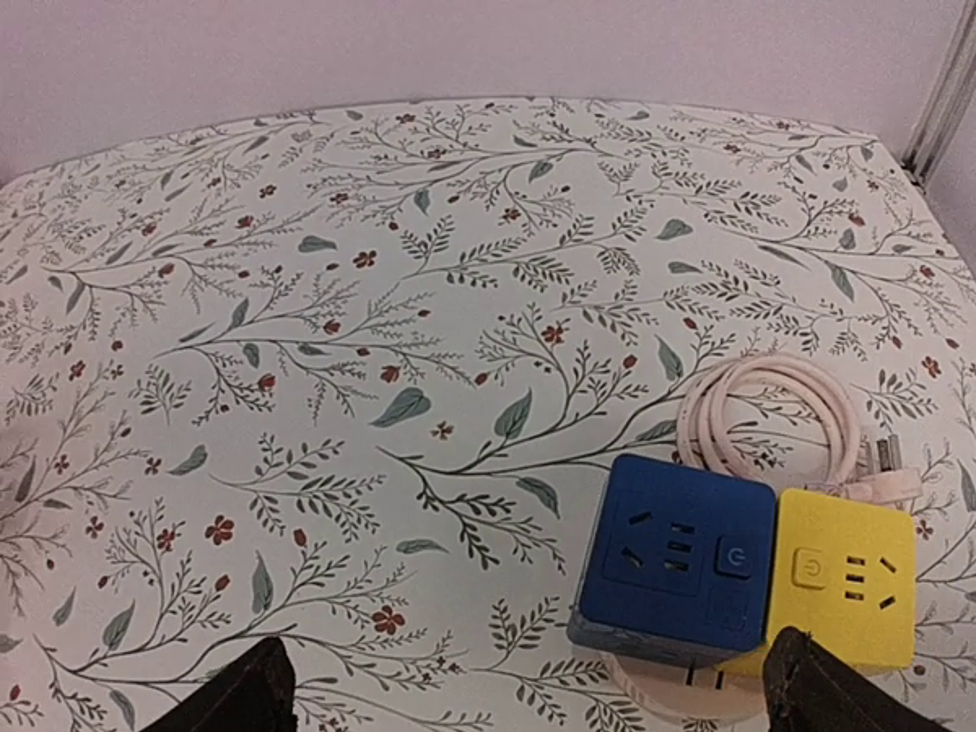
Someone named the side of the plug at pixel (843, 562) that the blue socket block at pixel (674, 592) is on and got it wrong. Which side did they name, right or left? right
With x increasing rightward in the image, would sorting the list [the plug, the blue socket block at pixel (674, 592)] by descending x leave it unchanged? yes
